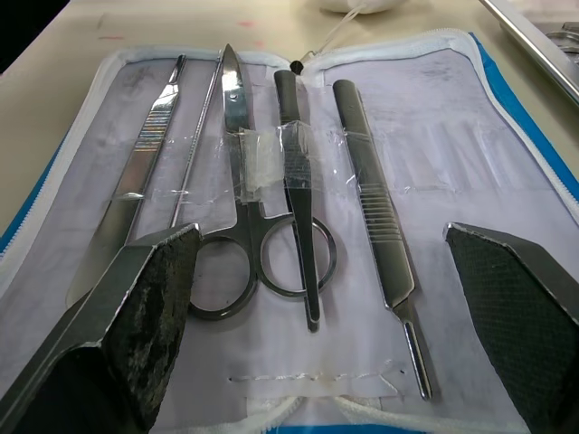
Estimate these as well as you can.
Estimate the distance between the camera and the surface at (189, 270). 0.090 m.
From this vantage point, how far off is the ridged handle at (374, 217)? 0.109 m.
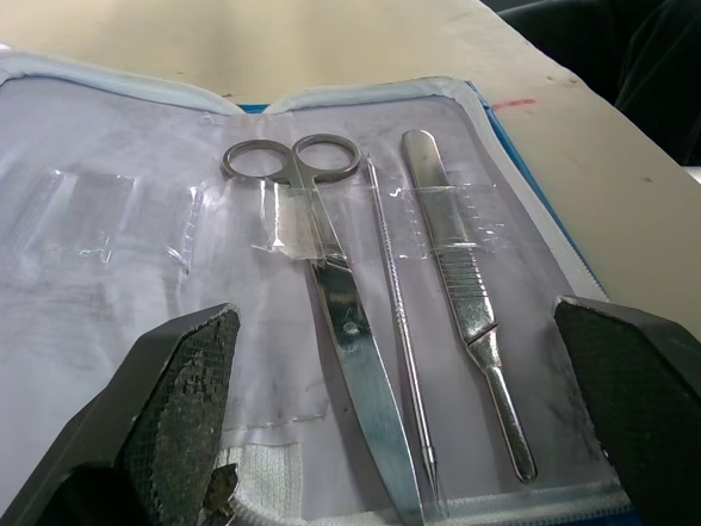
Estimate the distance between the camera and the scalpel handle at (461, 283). 0.112 m.
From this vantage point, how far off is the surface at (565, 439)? 0.086 m.
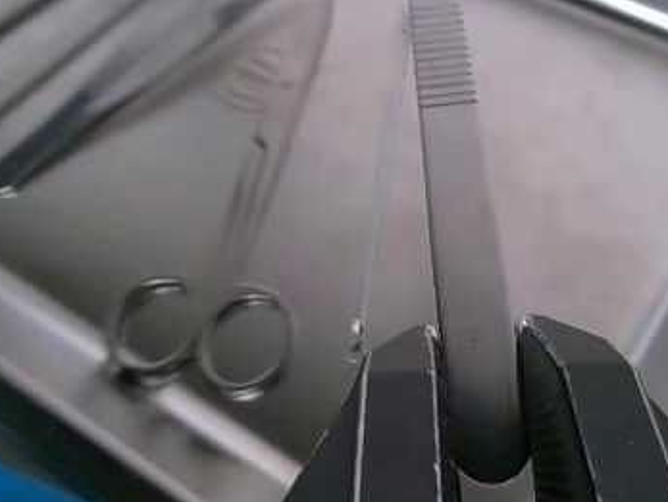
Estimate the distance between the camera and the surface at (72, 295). 0.185 m.
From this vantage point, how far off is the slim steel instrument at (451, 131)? 0.113 m.
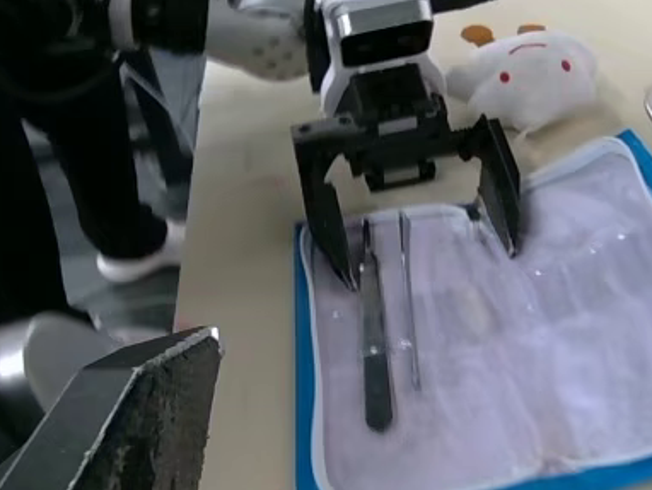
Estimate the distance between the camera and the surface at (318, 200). 0.311 m.
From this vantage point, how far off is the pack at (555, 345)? 0.254 m.
